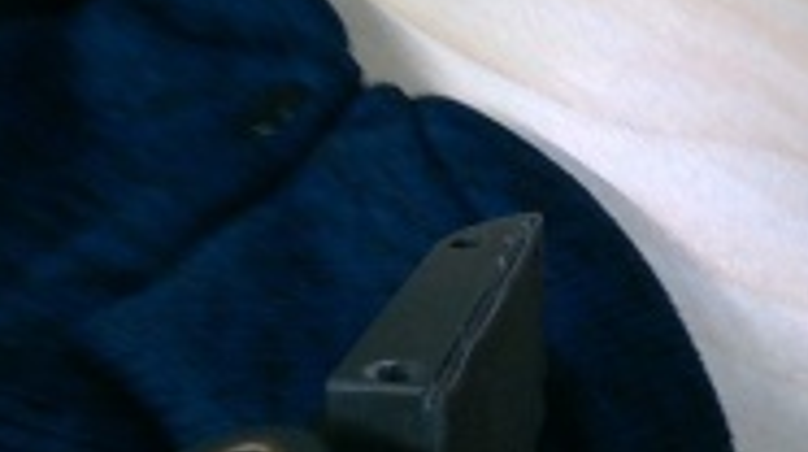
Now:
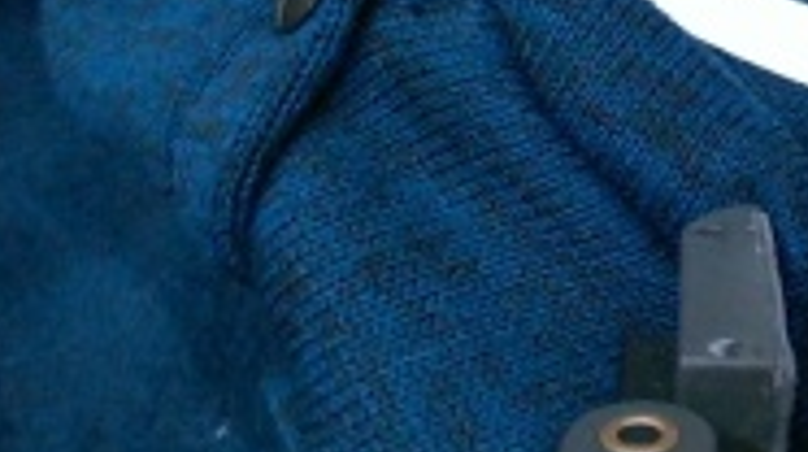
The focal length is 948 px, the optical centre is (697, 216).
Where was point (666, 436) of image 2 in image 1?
on the gripper
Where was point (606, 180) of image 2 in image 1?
moved
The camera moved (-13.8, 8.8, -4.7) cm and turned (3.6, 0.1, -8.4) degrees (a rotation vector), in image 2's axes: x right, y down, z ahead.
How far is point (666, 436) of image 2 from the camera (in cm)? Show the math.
Same point in image 1: it moves with the camera, so can't triangulate
Depth ≈ 6.7 cm
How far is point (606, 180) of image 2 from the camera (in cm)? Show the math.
Same point in image 1: it moved, so can't triangulate
Depth ≈ 10.2 cm
